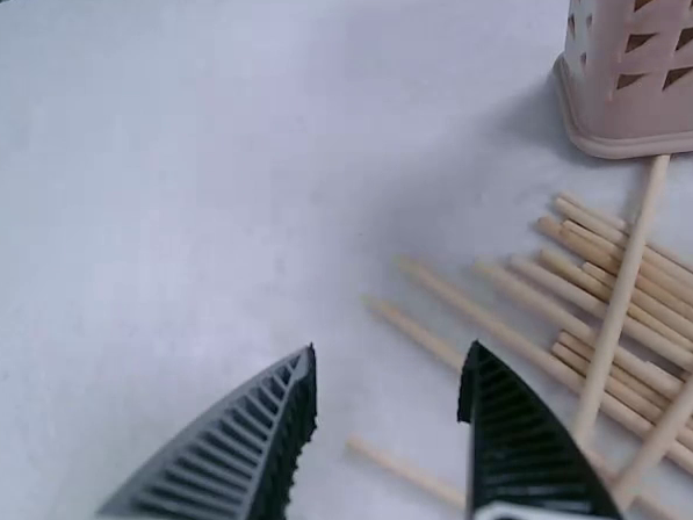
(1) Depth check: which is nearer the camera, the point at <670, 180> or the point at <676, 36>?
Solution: The point at <676, 36>
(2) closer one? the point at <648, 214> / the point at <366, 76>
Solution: The point at <648, 214>
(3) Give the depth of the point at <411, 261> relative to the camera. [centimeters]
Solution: 21.5 centimetres
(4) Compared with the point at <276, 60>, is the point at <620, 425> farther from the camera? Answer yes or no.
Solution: No
